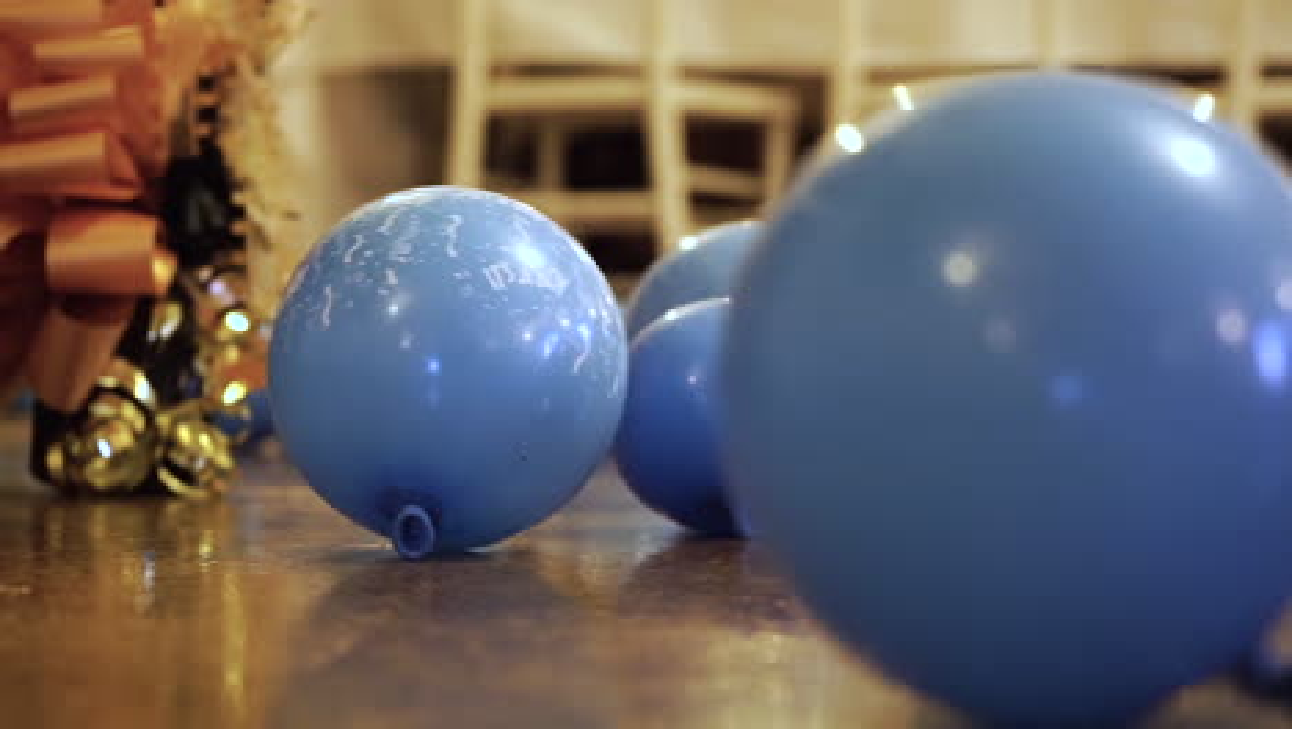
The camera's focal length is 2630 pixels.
For the gold bell at x=109, y=437 and the spot at pixel x=782, y=531, how much farther from the camera is the first? Answer: approximately 0.69m
For the spot at pixel x=247, y=357 and the blue balloon at x=448, y=368, how much farther from the camera is the first? Answer: approximately 0.41m
At what distance from the camera does the spot at pixel x=995, y=131 appear? Answer: approximately 1.18m
